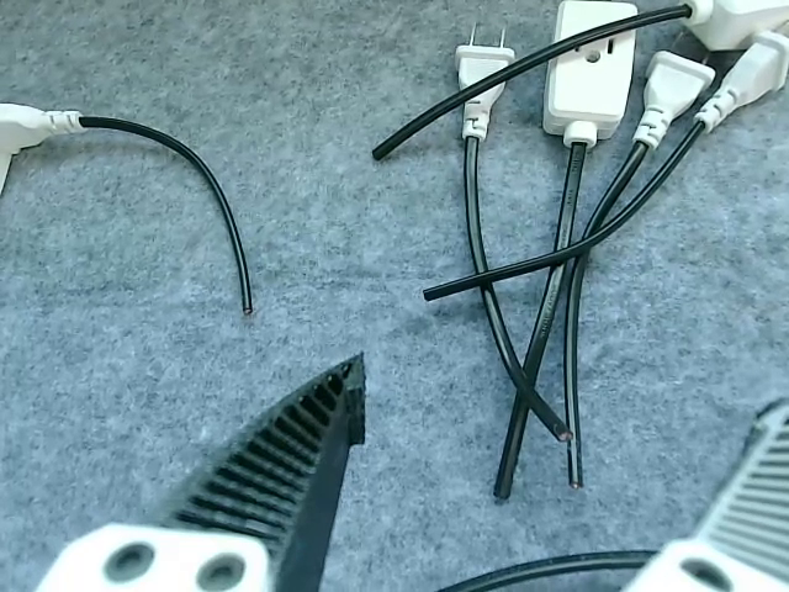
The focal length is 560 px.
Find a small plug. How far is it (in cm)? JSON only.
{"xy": [678, 80], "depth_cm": 21.2}
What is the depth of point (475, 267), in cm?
20.2
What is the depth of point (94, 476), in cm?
19.6
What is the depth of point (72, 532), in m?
0.19
